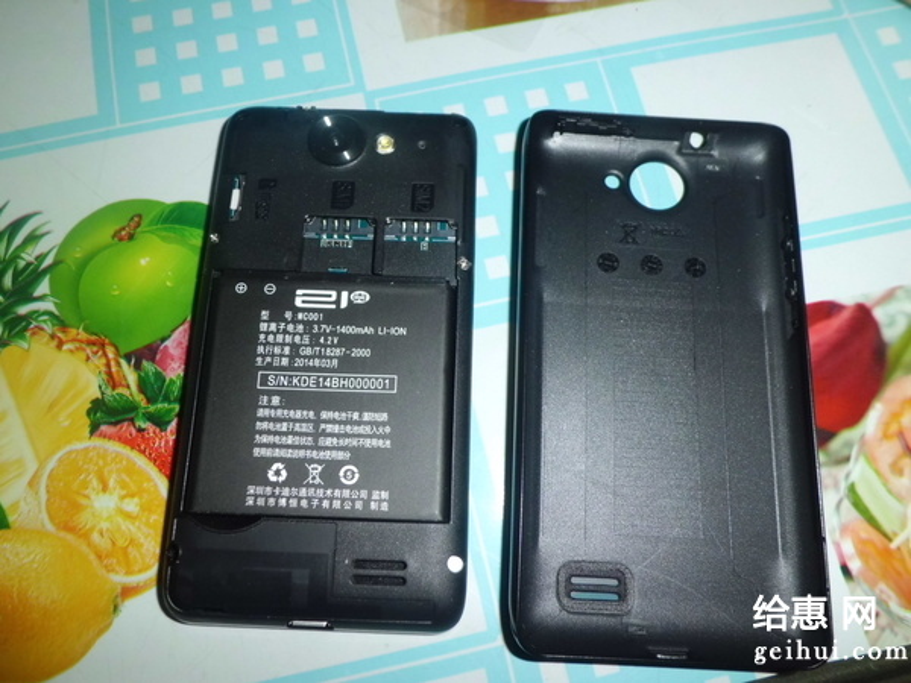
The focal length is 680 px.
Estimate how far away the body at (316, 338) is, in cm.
14.8
